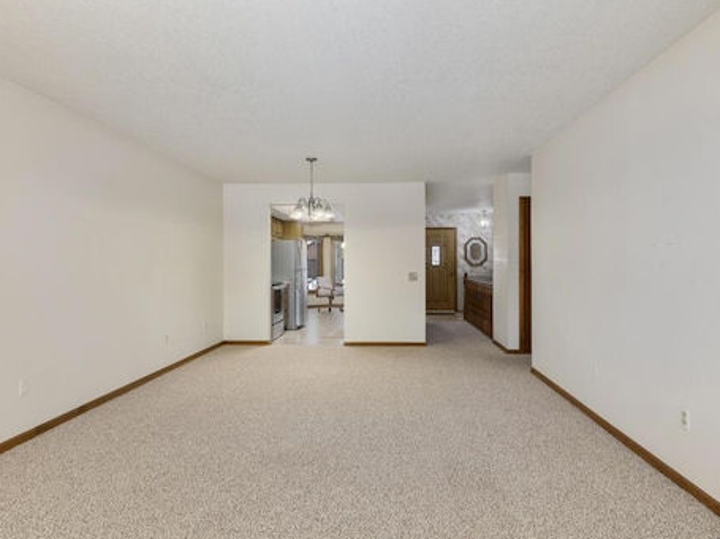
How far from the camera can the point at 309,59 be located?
2363 millimetres

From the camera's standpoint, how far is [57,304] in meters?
3.06

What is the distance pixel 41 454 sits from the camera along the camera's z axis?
2564 millimetres

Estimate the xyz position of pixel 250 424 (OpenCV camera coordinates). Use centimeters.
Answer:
(-86, 123, 306)

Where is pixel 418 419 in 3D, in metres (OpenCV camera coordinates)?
(0.48, 1.23, 3.14)

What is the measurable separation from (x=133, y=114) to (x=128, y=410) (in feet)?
8.35

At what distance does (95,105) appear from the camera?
306cm

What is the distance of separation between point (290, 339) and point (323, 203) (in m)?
2.41

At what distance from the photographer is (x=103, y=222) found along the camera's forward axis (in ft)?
11.6

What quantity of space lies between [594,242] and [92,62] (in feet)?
12.5

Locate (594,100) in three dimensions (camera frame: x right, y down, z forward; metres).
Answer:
(1.83, -1.32, 2.97)

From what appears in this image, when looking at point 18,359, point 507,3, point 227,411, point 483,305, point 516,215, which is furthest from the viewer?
point 483,305

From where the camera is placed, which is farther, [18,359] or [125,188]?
[125,188]

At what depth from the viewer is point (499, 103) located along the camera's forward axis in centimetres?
304

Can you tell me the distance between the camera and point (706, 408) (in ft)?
6.53

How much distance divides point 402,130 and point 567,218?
1.75m

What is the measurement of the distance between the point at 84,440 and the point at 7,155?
2071 millimetres

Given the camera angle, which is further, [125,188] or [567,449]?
[125,188]

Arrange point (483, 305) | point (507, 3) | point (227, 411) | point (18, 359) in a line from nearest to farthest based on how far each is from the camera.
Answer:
point (507, 3), point (18, 359), point (227, 411), point (483, 305)

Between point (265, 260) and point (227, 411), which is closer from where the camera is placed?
point (227, 411)

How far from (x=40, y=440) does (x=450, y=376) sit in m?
3.67

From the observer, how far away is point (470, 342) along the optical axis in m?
6.21

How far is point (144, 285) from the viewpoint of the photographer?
13.6 feet
